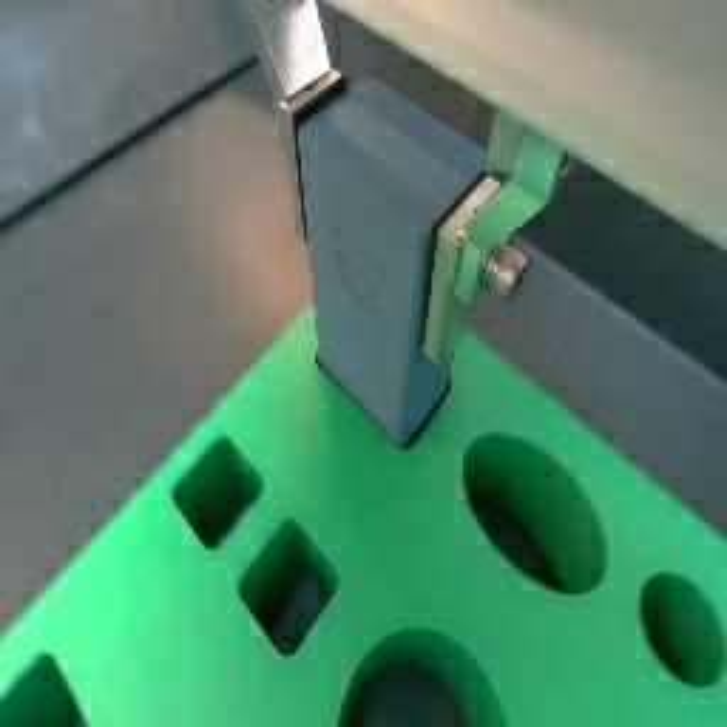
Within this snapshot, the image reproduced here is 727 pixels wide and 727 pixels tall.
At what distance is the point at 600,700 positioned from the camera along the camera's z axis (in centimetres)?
13.7

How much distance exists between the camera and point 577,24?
2.53 inches

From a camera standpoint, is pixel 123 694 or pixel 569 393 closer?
pixel 123 694

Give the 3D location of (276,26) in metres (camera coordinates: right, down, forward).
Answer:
(-0.022, -0.070, 0.123)

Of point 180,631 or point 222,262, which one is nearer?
point 180,631

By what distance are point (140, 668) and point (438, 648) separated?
101 millimetres

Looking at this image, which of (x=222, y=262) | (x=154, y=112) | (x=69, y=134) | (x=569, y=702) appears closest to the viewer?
(x=569, y=702)

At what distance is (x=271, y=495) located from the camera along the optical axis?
0.17m

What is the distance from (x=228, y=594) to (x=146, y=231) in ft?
0.75

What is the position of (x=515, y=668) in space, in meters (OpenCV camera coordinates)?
(0.052, 0.074, 0.141)

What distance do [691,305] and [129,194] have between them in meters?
0.37

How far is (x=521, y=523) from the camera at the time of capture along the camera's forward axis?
0.21 m

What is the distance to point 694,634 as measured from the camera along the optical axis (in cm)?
15.8

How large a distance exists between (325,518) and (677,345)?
227 millimetres

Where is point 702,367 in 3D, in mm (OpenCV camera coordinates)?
(200, 2, 253)

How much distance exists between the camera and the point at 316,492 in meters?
0.17

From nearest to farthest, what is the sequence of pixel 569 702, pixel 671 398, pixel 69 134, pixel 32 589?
pixel 569 702 → pixel 32 589 → pixel 671 398 → pixel 69 134

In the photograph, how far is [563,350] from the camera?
260mm

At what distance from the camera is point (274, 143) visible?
0.35m

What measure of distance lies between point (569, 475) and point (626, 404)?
0.10 metres

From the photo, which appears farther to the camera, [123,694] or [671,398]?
[671,398]

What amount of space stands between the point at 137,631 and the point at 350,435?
9.1 centimetres

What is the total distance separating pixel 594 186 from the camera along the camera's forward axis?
253mm
